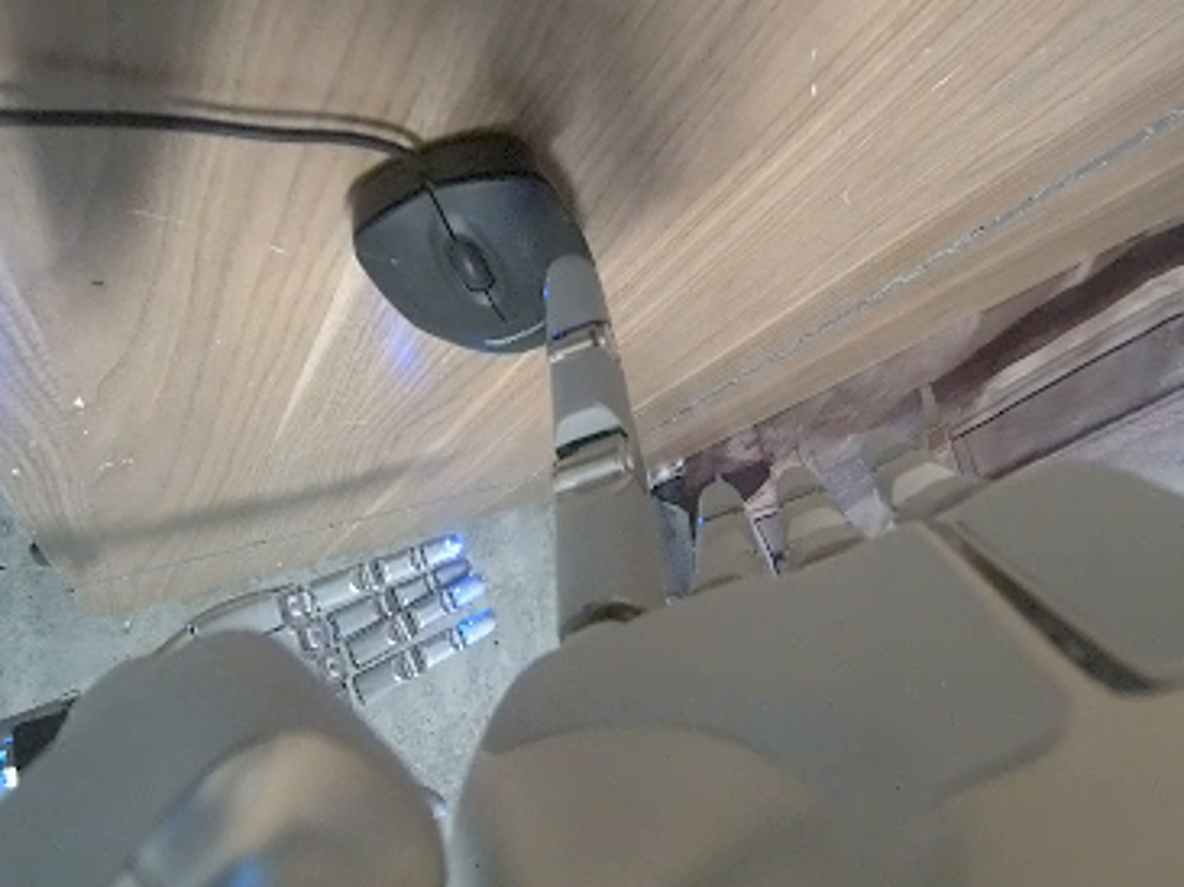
In this image, the depth of the mouse is roughly 18.3cm.
The width of the mouse is 5.7cm.
